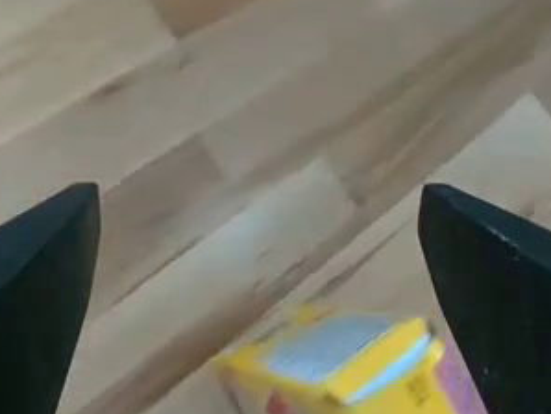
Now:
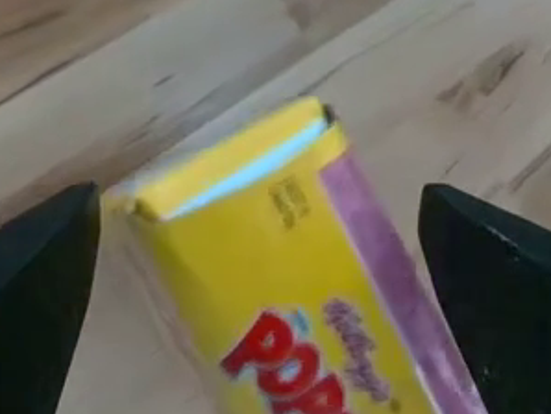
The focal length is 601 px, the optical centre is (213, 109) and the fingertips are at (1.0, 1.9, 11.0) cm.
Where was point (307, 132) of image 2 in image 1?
[420, 343]
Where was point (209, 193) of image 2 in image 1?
[368, 386]
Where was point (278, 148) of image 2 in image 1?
[403, 356]
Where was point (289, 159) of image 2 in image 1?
[413, 364]
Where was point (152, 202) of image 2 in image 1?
[335, 393]
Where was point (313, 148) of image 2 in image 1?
[426, 355]
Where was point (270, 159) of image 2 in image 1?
[401, 364]
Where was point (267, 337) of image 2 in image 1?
out of view
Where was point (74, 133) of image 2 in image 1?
[200, 299]
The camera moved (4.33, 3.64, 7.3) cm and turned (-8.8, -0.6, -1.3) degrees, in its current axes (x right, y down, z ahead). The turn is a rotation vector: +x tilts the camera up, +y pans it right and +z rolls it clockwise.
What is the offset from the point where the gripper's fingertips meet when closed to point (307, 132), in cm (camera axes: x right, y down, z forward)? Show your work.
Match in image 1: (420, 343)
Lens distortion: small
Without the rotation = (420, 343) rotated by (8.8, 0.6, 1.3) degrees = (413, 247)
Parallax in y = 247 - 132 = 115 px
Pixels from centre = 247 - 109 = 138 px
Depth = (focal length * move down - pixels from centre * move ahead) / parallax = (601 * 3.64 - 138 * 7.3) / 115 = (2187.64 - 1007.4) / 115 = 1180.24 / 115 = 10.3 cm
Right of the camera = (x - centre x) * depth / focal length = (307 - 213) * 10.3 / 601 = 1.6 cm
Down from the camera = (y - centre y) * depth / focal length = (132 - 109) * 10.3 / 601 = 0.4 cm
From the fingertips = (right, down, depth) - fingertips = (1.6, 0.4, 10.3) - (1.0, 1.9, 11.0) = (0.6, -1.5, -0.7) cm
If I closed now, would that point be between the fingertips? maybe
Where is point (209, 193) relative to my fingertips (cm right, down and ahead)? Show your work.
Match in image 1: (368, 386)
Lens distortion: small
Without the rotation = (368, 386) rotated by (8.8, 0.6, 1.3) degrees = (361, 285)
Parallax in x = 361 - 209 = 152 px
Pixels from centre = 361 - 213 = 148 px
Depth = (focal length * move right - pixels from centre * move ahead) / parallax = (601 * 4.33 - 148 * 7.3) / 152 = (2602.33 - 1080.4) / 152 = 1521.93 / 152 = 10.0 cm
Right of the camera = (x - centre x) * depth / focal length = (209 - 213) * 10.0 / 601 = -0.1 cm
Down from the camera = (y - centre y) * depth / focal length = (193 - 109) * 10.0 / 601 = 1.4 cm
From the fingertips = (right, down, depth) - fingertips = (-0.1, 1.4, 10.0) - (1.0, 1.9, 11.0) = (-1.1, -0.5, -1.0) cm
If I closed now, would that point be between the fingertips? yes
